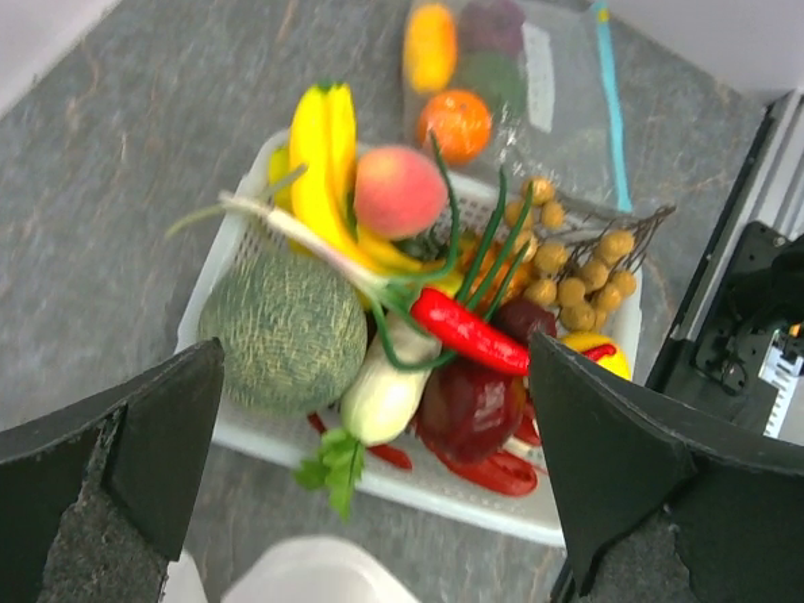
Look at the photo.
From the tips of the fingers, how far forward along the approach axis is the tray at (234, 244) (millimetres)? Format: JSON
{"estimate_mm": 212}
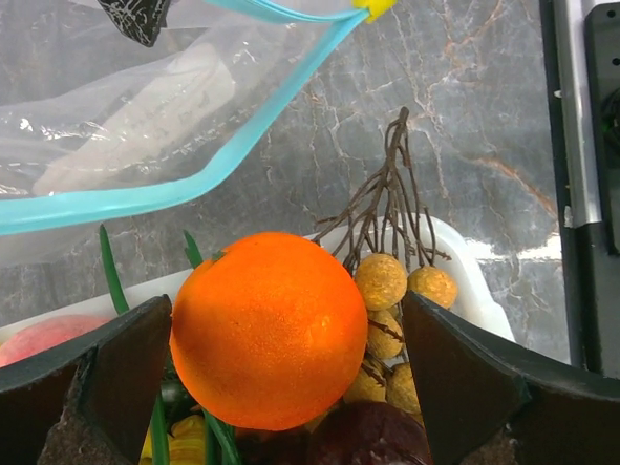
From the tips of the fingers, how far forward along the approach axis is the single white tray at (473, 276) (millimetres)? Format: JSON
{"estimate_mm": 49}
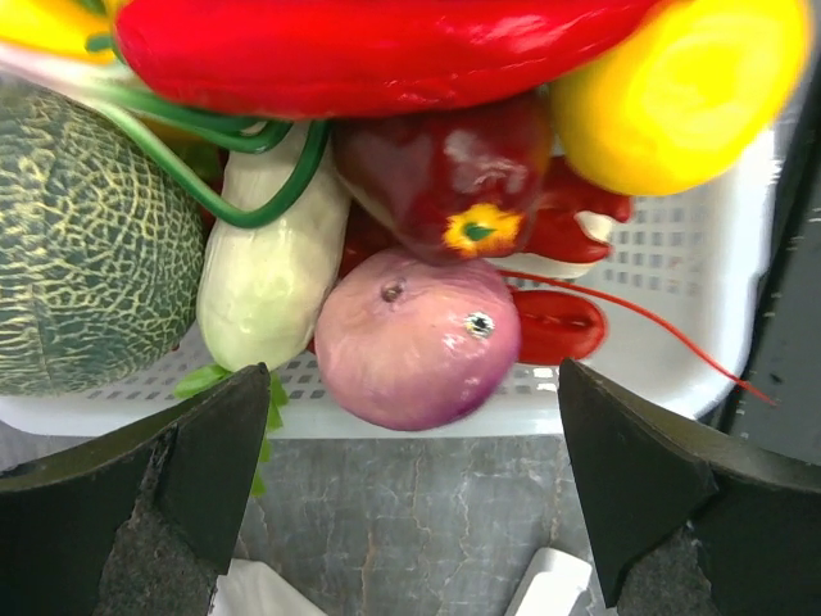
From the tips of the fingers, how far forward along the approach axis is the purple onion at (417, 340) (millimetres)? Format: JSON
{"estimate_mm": 17}
